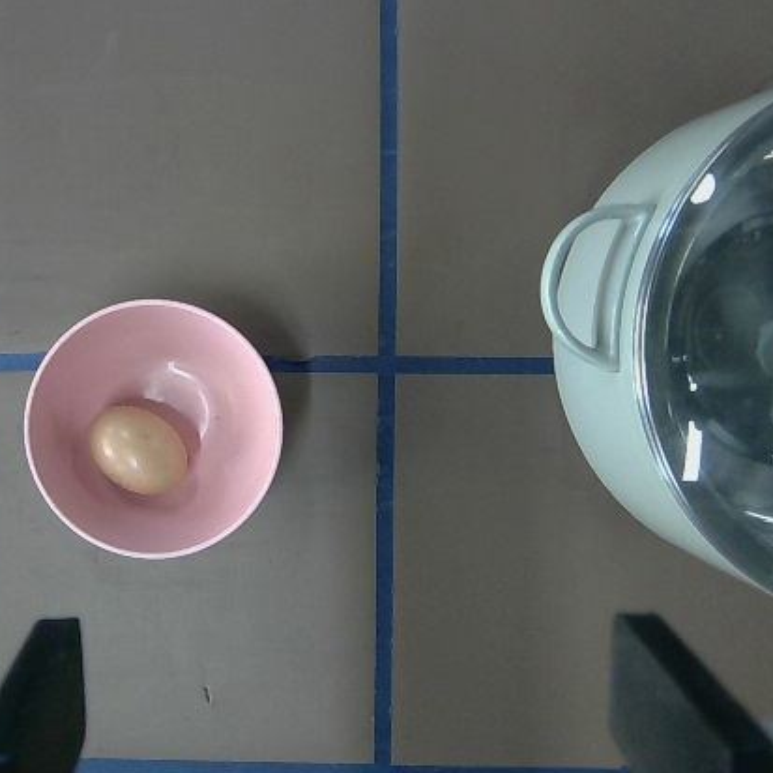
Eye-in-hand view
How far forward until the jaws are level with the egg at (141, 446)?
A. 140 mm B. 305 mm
B
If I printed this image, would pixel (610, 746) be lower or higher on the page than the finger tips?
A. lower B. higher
A
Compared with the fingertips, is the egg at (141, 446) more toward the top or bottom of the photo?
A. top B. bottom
A
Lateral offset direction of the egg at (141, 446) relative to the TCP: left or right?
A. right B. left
B
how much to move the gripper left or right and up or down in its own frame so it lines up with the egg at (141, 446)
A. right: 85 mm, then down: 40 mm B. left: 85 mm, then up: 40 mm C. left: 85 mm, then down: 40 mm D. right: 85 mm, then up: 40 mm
C
